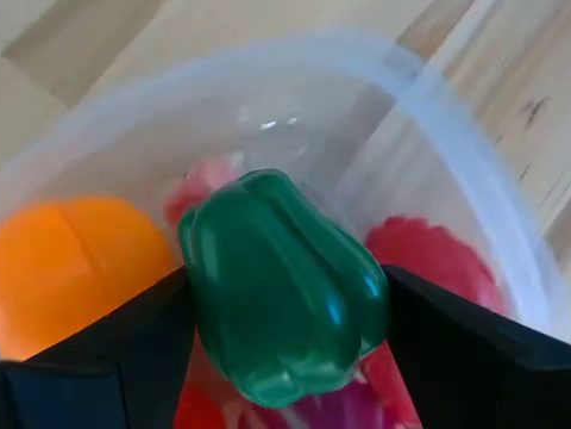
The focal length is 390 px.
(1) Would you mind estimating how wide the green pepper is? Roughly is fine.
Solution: 4 cm.
